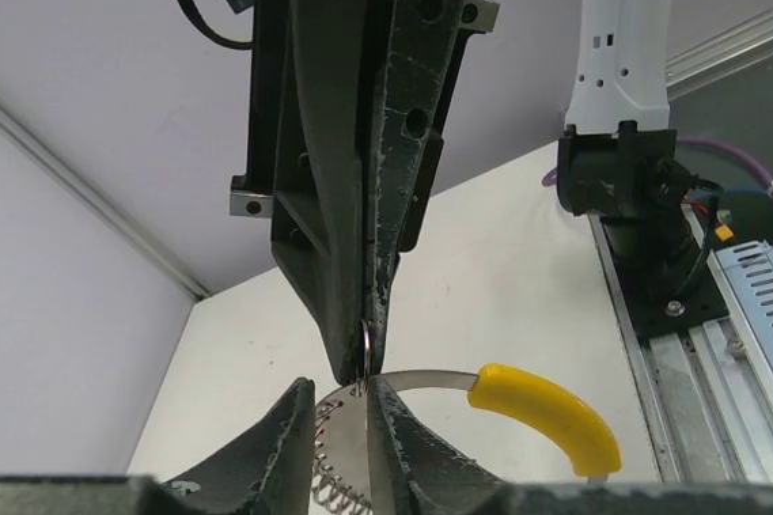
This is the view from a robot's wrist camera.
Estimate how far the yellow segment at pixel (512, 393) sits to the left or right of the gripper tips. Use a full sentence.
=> Compared with the fingertips, the yellow segment at pixel (512, 393) sits off to the side by 5.0cm right.
